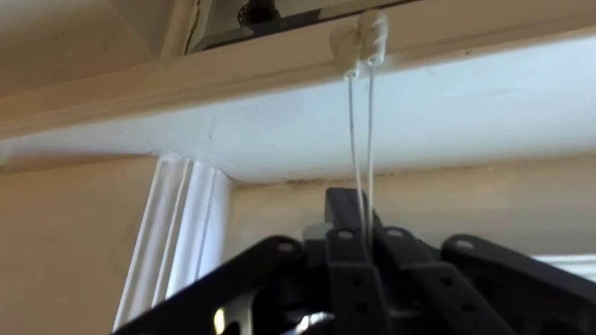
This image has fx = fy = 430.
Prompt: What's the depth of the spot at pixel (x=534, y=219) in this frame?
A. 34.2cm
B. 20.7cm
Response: B. 20.7cm

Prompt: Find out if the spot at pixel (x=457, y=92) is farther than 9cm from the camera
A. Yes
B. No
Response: A. Yes

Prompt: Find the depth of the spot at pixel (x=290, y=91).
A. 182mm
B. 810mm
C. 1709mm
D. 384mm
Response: A. 182mm

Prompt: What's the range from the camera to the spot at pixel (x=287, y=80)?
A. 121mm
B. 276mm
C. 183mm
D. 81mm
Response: C. 183mm

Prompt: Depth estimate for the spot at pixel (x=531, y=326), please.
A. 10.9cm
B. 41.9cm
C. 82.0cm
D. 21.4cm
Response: A. 10.9cm

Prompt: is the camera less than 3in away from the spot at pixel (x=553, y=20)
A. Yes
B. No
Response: B. No

